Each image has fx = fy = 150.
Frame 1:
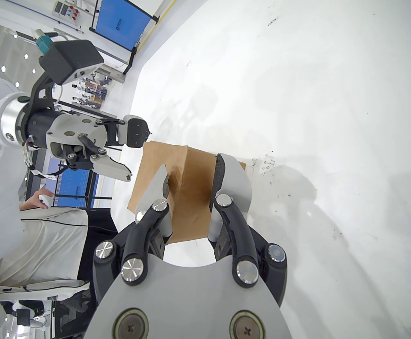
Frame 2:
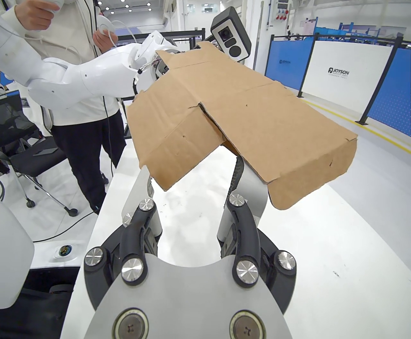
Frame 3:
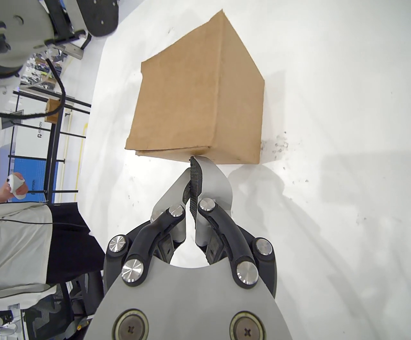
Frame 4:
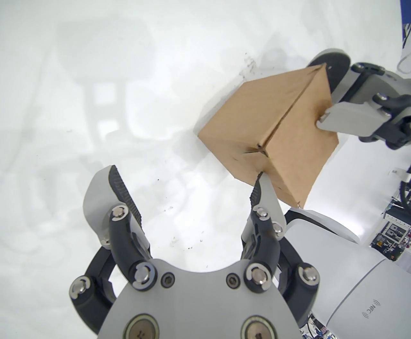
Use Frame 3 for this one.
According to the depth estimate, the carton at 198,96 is 96 millimetres from the camera.
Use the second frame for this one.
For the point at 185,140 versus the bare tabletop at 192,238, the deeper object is the bare tabletop at 192,238.
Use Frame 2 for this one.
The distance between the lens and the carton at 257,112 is 121 millimetres.
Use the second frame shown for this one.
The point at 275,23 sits 2780 millimetres from the camera.
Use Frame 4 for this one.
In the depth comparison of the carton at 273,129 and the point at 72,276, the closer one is the carton at 273,129.
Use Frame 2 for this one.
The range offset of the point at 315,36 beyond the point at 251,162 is 2050 millimetres.
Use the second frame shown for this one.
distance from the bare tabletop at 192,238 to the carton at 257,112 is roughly 276 millimetres
